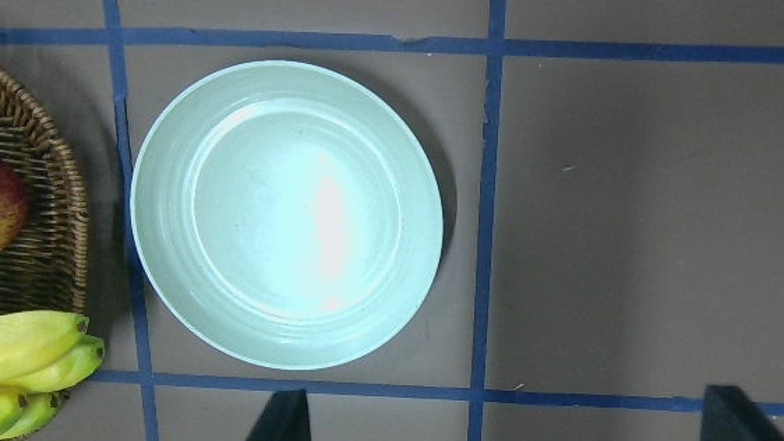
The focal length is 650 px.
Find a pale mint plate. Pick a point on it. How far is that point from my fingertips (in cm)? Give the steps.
Where the fingertips would meet: pixel (505, 402), depth ≈ 15.9 cm
Pale mint plate: pixel (286, 214), depth ≈ 42.3 cm
Ahead = object depth - fingertip depth = 42.3 - 15.9 = 26.4 cm
Right of the fingertips ≈ -12.3 cm
Down from the fingertips ≈ -5.8 cm
Distance = √(ahead² + right² + down²) = √(26.4² + (-12.3)² + (-5.8)²) = 29.7 cm
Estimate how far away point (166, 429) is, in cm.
47.7
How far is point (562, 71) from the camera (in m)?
0.400
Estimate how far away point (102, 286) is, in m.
0.449
